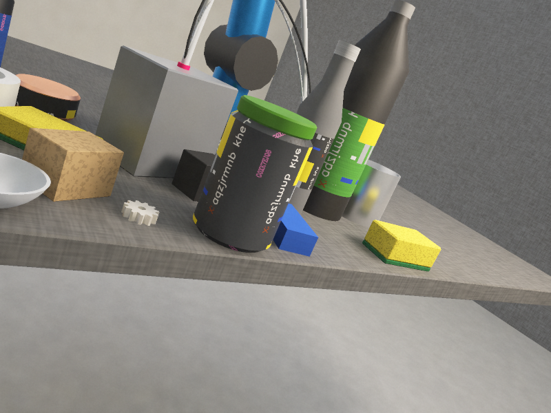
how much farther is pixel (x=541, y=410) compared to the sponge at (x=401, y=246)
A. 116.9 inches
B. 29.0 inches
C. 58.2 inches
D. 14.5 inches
C
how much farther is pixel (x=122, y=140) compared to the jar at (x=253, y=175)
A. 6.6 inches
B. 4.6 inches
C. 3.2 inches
B
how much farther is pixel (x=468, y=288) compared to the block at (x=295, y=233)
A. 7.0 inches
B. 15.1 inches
A
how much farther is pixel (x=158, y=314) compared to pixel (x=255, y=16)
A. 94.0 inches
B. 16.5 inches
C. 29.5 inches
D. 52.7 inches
C
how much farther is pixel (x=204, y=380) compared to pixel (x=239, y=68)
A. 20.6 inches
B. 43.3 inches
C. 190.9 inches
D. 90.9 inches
A
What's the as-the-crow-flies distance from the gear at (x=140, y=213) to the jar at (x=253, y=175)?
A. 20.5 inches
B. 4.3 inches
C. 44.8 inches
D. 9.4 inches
B
